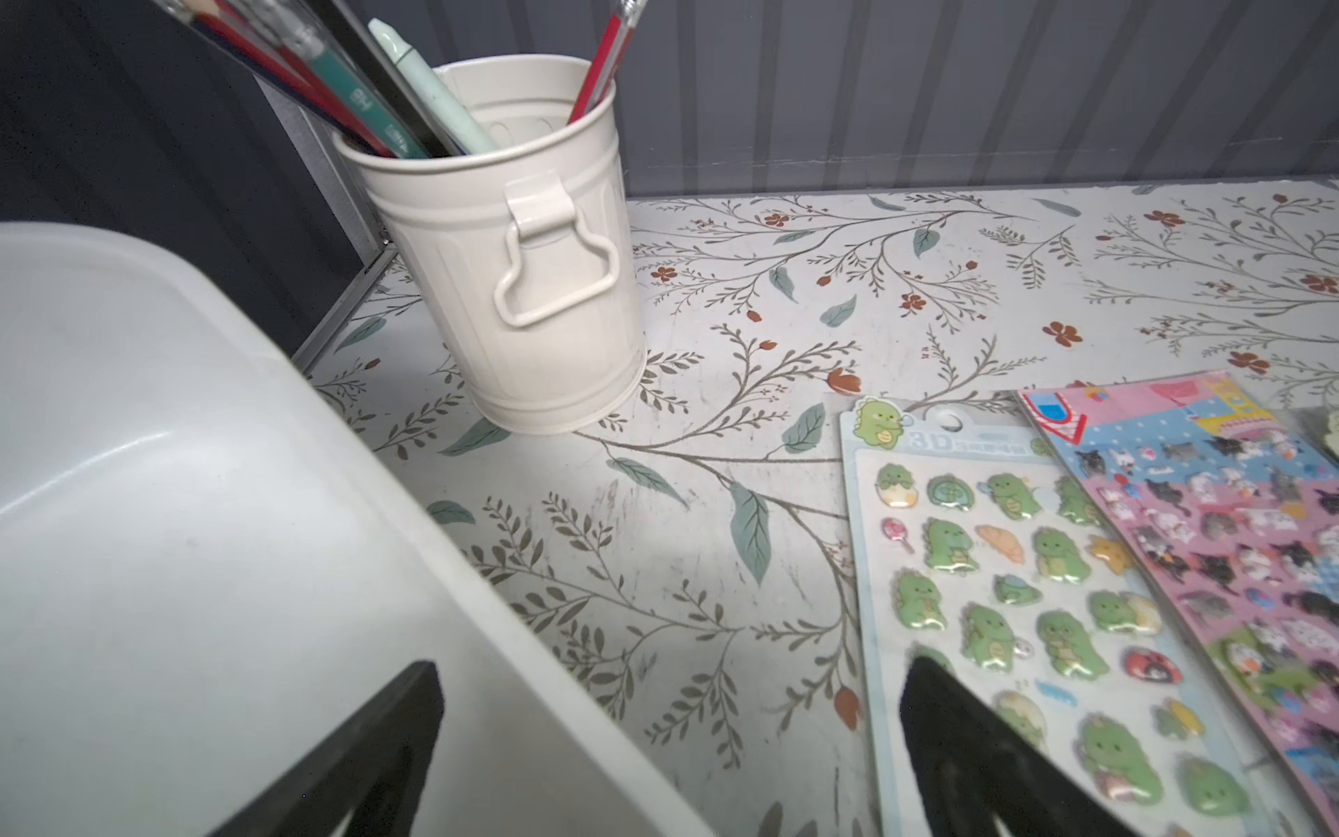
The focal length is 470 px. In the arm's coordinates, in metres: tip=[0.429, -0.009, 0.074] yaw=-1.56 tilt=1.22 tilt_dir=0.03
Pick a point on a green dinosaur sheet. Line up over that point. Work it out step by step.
Green dinosaur sheet: at (1013, 580)
Going straight down, the gripper lands at: (683, 747)
Gap right in the image ~ 0.114 m
Gap up in the image ~ 0.043 m
Image right, in the arm's axes = (cos(yaw), sin(yaw)) = (cos(-1.56), sin(-1.56)) = (0.011, -1.000)
Image up, in the arm's axes = (-sin(yaw), cos(yaw)) = (1.000, 0.011)
Move = gap right * image right + gap up * image up = 0.114 * (0.011, -1.000) + 0.043 * (1.000, 0.011) = (0.044, -0.114) m
Goal = tip + move = (0.429, -0.009) + (0.044, -0.114) = (0.473, -0.123) m
Distance to move = sqrt(0.044**2 + (-0.114)**2) = 0.122 m
Lined up before moving (within 0.02 m)? 0.122 >= 0.02, so no
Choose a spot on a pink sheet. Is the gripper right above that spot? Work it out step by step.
Pink sheet: at (1196, 521)
Going straight down, the gripper lands at: (683, 747)
Gap right in the image ~ 0.188 m
Gap up in the image ~ 0.061 m
Image right, in the arm's axes = (cos(yaw), sin(yaw)) = (cos(-1.56), sin(-1.56)) = (0.011, -1.000)
Image up, in the arm's axes = (-sin(yaw), cos(yaw)) = (1.000, 0.011)
Move = gap right * image right + gap up * image up = 0.188 * (0.011, -1.000) + 0.061 * (1.000, 0.011) = (0.063, -0.187) m
Goal = tip + move = (0.429, -0.009) + (0.063, -0.187) = (0.492, -0.196) m
Distance to move = sqrt(0.063**2 + (-0.187)**2) = 0.197 m
Lined up (within 0.02 m)? 0.197 >= 0.02, so no
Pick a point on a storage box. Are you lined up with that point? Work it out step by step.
Storage box: at (181, 506)
Going straight down, the gripper lands at: (683, 747)
Gap right in the image ~ -0.133 m
Gap up in the image ~ 0.043 m
Image right, in the arm's axes = (cos(yaw), sin(yaw)) = (cos(-1.56), sin(-1.56)) = (0.011, -1.000)
Image up, in the arm's axes = (-sin(yaw), cos(yaw)) = (1.000, 0.011)
Move = gap right * image right + gap up * image up = -0.133 * (0.011, -1.000) + 0.043 * (1.000, 0.011) = (0.042, 0.133) m
Goal = tip + move = (0.429, -0.009) + (0.042, 0.133) = (0.471, 0.124) m
Distance to move = sqrt(0.042**2 + 0.133**2) = 0.139 m
Lined up (within 0.02 m)? 0.139 >= 0.02, so no
